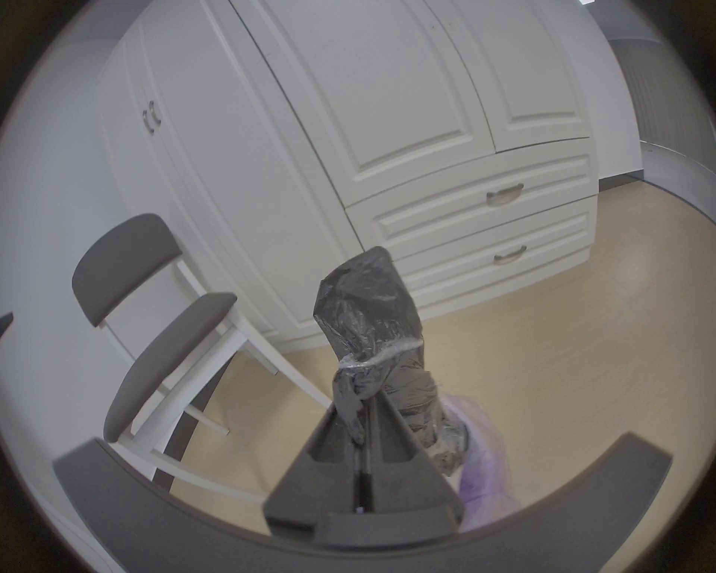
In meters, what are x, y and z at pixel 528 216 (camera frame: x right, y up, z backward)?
(0.471, 0.194, -0.408)

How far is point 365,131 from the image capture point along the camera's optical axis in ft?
1.162

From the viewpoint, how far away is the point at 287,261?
1.808 feet

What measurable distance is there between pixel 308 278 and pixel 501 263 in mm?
588

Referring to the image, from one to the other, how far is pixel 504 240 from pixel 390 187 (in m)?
0.352

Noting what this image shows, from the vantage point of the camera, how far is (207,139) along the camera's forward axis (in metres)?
0.354

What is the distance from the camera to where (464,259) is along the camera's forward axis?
0.504m

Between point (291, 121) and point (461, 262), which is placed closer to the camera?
point (291, 121)

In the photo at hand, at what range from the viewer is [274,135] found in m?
0.362

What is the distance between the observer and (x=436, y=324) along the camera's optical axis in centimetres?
61.8

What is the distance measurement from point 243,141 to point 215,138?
95 mm

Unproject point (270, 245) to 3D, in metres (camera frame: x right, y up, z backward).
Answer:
(-0.252, 0.121, -0.526)

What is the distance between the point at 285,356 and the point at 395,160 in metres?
0.849

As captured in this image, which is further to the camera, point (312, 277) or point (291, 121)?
point (312, 277)

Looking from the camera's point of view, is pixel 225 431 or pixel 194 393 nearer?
pixel 194 393

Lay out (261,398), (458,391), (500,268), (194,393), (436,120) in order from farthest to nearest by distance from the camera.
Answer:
(261,398) → (500,268) → (458,391) → (436,120) → (194,393)

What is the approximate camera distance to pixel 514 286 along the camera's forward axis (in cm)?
53.9

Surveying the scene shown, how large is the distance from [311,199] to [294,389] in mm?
649

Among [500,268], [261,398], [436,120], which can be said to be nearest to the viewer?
[436,120]

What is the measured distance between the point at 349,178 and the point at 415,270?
30.2 centimetres

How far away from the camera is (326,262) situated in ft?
1.784

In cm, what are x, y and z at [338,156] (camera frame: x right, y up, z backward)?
(-4.5, 29.6, -38.8)

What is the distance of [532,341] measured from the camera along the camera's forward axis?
40.2 centimetres
